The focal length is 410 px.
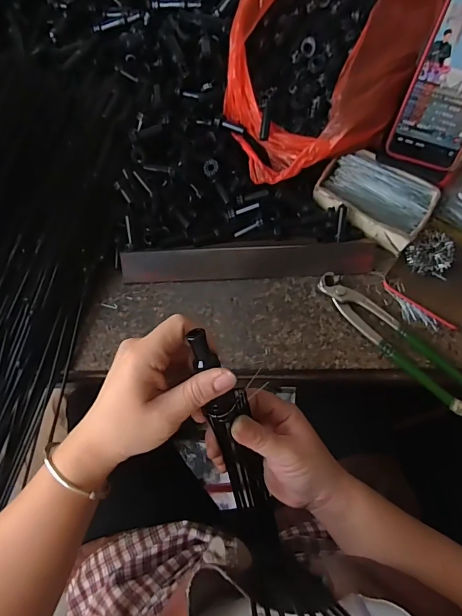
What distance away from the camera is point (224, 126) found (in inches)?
19.48

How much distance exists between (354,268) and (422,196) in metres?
0.121

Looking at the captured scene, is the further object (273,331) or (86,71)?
(86,71)

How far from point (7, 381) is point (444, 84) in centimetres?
53.6

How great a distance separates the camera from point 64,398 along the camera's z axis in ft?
1.377

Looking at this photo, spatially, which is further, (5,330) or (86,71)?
(86,71)

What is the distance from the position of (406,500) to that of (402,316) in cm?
30.1

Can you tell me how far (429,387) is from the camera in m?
0.429

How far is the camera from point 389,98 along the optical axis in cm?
45.4

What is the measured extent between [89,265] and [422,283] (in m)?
0.380

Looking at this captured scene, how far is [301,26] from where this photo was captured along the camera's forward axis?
481 mm

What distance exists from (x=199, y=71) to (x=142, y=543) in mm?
575

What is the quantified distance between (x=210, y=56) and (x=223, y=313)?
0.994 ft

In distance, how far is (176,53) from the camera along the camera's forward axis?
19.79 inches

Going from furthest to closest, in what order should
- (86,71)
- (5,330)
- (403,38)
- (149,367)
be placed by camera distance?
(86,71) > (403,38) > (5,330) > (149,367)

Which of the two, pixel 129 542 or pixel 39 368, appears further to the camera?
pixel 129 542

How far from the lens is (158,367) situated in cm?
26.4

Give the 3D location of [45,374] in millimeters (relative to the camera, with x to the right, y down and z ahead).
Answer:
(-194, 71, 413)

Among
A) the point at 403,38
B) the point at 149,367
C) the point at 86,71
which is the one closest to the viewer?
the point at 149,367

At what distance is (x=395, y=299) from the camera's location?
47.3 cm

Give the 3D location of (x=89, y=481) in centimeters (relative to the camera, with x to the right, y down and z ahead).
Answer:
(-9.7, 11.9, 26.7)

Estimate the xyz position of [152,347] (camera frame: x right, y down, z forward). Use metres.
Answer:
(-0.052, 0.027, 0.263)

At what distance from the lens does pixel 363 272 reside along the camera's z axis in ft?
1.593
